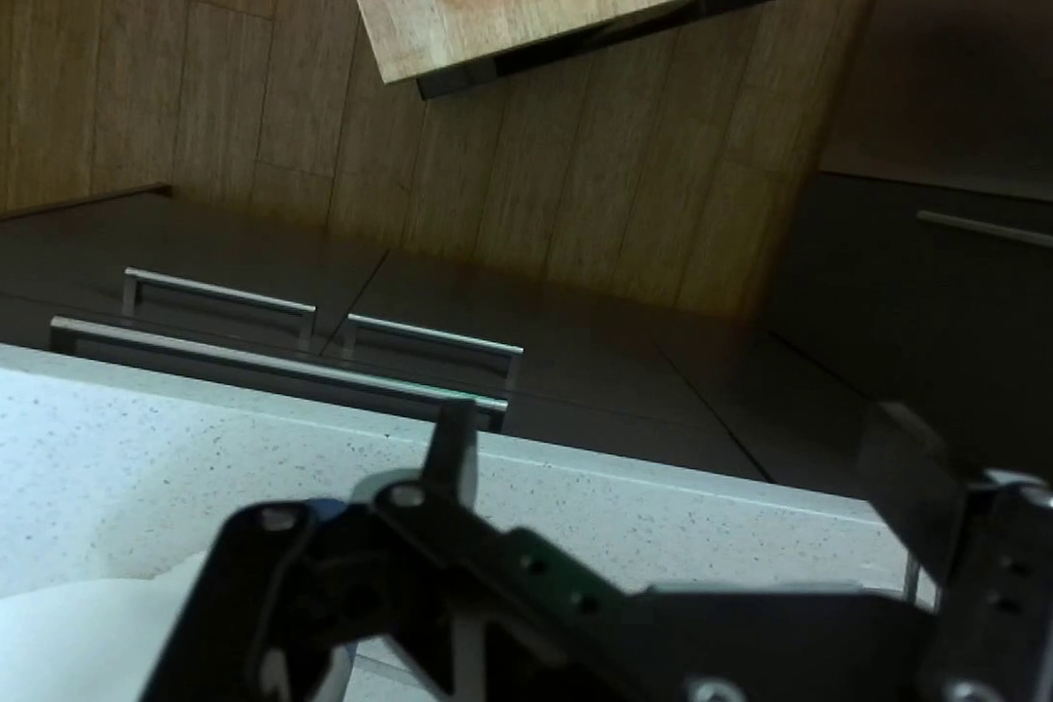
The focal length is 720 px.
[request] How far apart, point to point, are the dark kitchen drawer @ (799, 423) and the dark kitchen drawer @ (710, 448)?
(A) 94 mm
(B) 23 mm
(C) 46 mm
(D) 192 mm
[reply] (D) 192 mm
